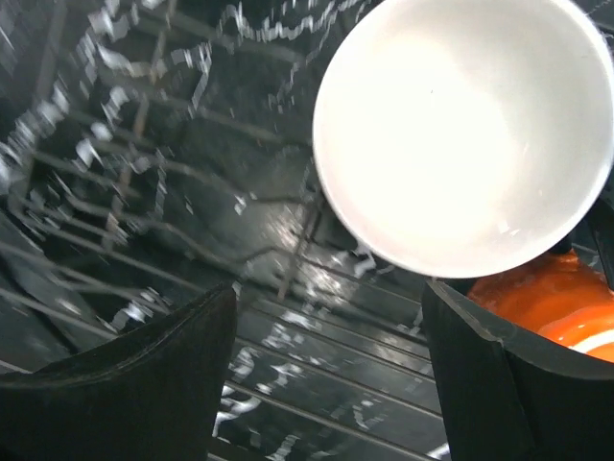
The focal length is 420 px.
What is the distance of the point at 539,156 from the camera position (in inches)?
6.72

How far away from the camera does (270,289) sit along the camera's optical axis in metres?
0.270

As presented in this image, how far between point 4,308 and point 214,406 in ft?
0.865

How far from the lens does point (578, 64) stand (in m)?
0.149

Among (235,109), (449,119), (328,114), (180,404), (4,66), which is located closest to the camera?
(180,404)

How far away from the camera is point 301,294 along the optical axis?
26.7cm

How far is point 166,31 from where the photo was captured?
0.256 meters

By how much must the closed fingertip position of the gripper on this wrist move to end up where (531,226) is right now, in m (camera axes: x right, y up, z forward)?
(0.090, 0.021, 0.016)

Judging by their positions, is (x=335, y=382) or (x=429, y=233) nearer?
(x=429, y=233)

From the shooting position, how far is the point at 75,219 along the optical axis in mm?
285

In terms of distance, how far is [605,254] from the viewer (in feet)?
0.494

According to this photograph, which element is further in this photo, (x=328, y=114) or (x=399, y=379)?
(x=399, y=379)

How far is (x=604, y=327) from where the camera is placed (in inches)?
5.34

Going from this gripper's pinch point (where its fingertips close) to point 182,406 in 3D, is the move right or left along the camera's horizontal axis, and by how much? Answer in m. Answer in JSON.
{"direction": "left", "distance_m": 0.031}

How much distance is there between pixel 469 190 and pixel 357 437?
0.610ft

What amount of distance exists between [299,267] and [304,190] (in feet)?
0.159

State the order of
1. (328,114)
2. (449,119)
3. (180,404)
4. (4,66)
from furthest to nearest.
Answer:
(4,66), (449,119), (328,114), (180,404)

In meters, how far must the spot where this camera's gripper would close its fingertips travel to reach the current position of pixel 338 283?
0.115

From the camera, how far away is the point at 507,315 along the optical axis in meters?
0.170

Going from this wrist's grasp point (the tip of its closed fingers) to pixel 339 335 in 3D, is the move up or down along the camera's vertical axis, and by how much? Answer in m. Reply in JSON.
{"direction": "down", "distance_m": 0.049}

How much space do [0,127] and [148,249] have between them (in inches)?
4.90

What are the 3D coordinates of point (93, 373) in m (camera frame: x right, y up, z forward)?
(-0.036, -0.024, 0.071)

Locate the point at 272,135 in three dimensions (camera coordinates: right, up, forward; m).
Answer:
(-0.020, 0.057, 0.255)

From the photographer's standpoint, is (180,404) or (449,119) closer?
(180,404)

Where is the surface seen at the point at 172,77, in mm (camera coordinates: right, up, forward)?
(-82, 93, 260)

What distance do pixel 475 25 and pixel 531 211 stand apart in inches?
3.13

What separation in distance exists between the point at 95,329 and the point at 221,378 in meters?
0.212
